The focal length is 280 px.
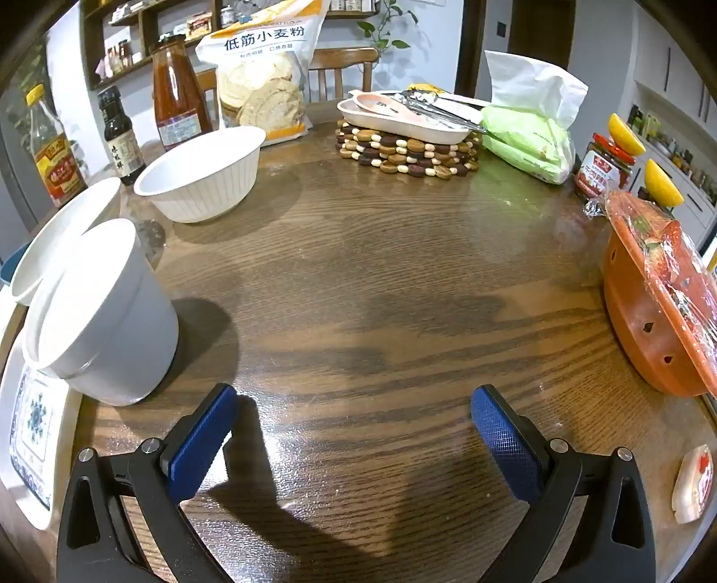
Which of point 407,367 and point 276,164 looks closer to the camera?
point 407,367

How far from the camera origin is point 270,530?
7.8cm

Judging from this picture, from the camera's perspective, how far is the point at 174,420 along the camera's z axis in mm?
102

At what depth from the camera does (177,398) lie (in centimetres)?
10.9

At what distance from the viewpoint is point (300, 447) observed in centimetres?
10.0

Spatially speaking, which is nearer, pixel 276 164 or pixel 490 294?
pixel 490 294

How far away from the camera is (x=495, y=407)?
87mm

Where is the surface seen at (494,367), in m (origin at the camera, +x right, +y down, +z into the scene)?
(0.068, 0.030, 0.121)

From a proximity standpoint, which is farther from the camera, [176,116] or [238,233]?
[176,116]

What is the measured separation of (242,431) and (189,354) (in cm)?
5.1

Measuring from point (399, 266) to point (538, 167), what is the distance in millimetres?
234

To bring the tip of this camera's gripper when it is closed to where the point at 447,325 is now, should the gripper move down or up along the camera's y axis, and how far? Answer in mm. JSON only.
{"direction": "up", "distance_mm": 27}

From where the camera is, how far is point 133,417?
10.0 centimetres

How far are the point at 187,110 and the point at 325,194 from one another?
9.02 inches

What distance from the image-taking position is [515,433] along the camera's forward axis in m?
0.071

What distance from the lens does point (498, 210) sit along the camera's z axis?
0.203 meters

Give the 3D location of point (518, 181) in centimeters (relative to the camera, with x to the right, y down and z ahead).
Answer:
(18.1, -13.9, 24.6)

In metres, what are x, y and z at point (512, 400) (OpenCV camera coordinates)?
(0.074, 0.044, 0.110)

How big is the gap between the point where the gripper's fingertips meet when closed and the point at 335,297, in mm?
46

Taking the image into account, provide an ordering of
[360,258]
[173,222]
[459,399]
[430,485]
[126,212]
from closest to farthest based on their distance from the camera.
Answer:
[430,485]
[459,399]
[360,258]
[173,222]
[126,212]

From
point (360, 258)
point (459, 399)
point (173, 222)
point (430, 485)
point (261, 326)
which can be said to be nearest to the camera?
point (430, 485)

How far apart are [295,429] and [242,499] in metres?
0.040

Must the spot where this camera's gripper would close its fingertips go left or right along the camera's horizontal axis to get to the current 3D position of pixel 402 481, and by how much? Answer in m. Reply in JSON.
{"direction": "right", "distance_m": 0.017}

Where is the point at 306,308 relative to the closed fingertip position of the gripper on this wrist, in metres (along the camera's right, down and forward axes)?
(-0.027, -0.036, 0.012)

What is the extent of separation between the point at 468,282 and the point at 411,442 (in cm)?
9.7

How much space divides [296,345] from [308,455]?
5.2 cm

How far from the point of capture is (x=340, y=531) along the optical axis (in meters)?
0.080
